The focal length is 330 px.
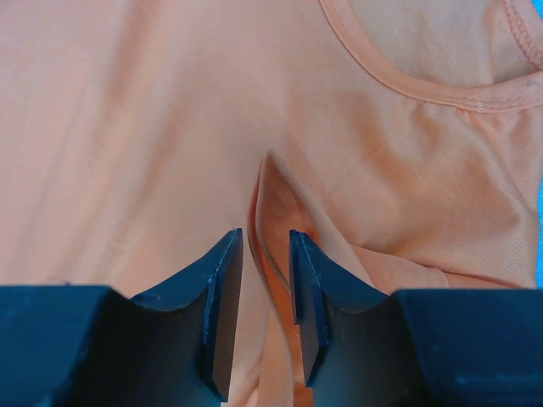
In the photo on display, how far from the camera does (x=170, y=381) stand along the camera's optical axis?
61mm

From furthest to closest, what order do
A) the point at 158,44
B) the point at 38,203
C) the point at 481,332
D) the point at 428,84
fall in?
the point at 38,203
the point at 158,44
the point at 428,84
the point at 481,332

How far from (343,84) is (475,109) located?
2.69 inches

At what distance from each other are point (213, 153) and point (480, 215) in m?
0.153

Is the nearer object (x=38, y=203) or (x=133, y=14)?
(x=133, y=14)

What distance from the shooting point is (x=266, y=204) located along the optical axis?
19.6cm

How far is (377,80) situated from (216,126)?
93 millimetres

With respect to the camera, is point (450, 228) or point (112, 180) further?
point (112, 180)

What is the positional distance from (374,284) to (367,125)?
0.088 metres

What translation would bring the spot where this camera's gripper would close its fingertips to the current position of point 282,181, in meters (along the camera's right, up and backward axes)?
(0.009, 0.030, -0.042)

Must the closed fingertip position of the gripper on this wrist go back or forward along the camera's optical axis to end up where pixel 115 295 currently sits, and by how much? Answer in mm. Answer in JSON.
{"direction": "back", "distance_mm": 109}

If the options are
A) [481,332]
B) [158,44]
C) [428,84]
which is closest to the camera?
[481,332]

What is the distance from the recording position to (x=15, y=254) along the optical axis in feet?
0.785

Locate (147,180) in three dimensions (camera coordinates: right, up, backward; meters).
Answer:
(-0.079, 0.014, -0.209)

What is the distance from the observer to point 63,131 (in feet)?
0.713

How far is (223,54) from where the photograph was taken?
0.621ft

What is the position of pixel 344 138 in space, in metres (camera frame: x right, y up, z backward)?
(0.040, 0.035, -0.182)

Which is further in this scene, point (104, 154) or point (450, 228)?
point (104, 154)

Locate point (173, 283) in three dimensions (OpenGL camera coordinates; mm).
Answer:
(-26, -21, -88)

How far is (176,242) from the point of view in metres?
0.211

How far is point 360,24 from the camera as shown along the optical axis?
0.173 metres

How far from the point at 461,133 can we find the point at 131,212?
0.199 metres

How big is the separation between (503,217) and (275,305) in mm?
135

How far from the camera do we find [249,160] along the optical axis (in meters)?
0.195

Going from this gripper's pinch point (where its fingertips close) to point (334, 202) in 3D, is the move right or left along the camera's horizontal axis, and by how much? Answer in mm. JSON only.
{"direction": "right", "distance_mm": 38}

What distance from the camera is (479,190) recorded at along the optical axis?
0.569ft

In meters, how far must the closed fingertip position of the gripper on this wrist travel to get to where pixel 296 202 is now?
0.051
